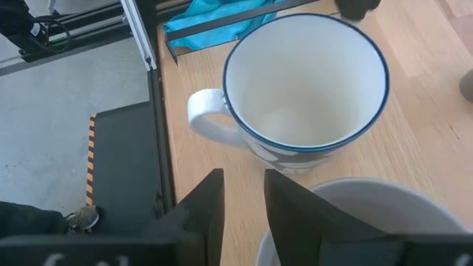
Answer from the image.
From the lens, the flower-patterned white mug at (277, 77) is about 0.19 m away.
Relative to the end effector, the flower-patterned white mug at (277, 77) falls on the right.
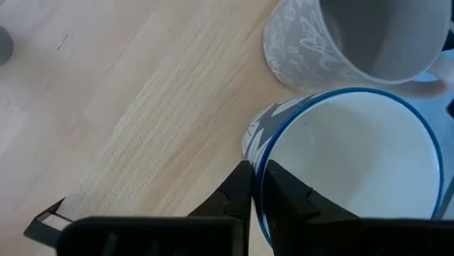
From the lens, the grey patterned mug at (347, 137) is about 0.14 m away.
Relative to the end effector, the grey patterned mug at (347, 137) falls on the right.
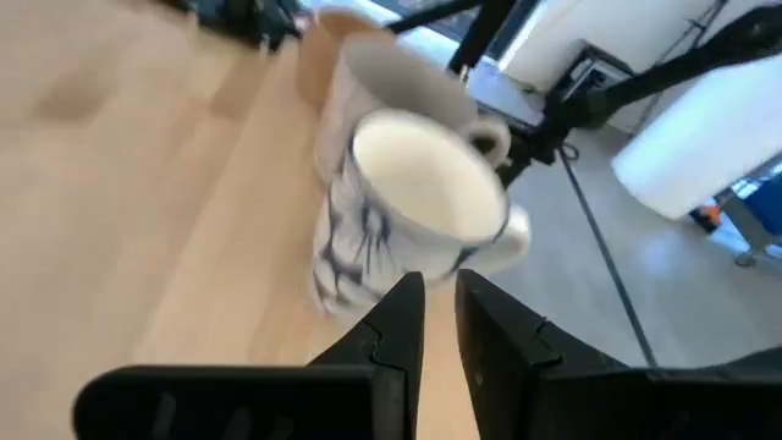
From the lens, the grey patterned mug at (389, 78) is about 0.31 m away.
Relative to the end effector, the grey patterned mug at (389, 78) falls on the left.
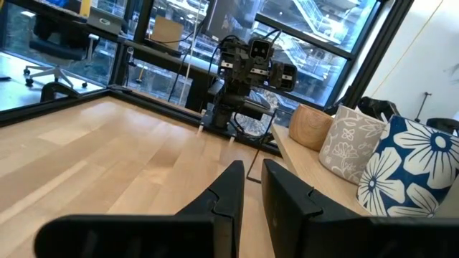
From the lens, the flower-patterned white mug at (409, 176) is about 0.23 m away.
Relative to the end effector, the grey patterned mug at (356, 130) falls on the right.
